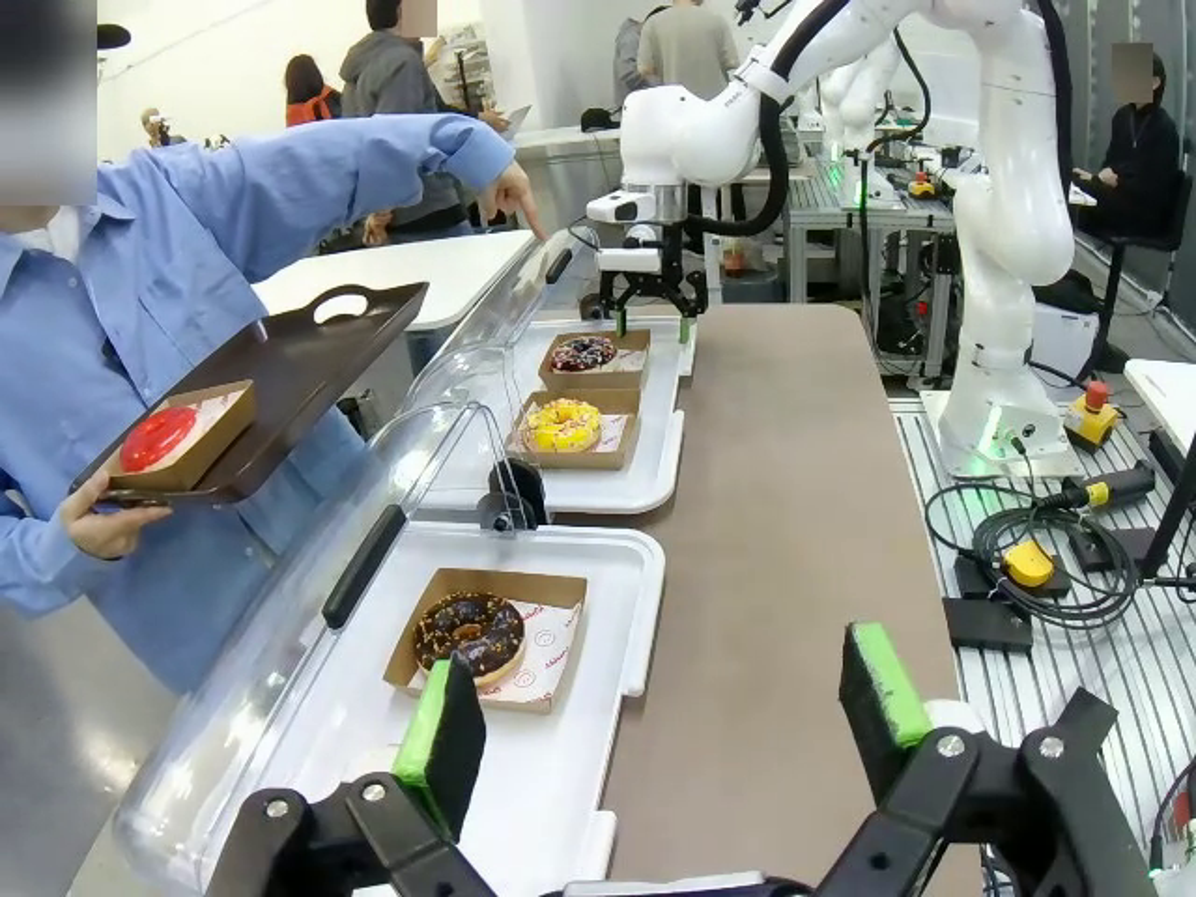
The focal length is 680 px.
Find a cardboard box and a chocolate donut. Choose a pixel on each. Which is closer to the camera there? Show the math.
Cardboard box: pixel (608, 400), depth: about 83.7 cm
Chocolate donut: pixel (475, 625), depth: about 54.4 cm
Comparison: 54.4 < 83.7
Closer: chocolate donut
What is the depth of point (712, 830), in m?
0.401
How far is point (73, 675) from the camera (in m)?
1.655
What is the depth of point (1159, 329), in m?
2.660
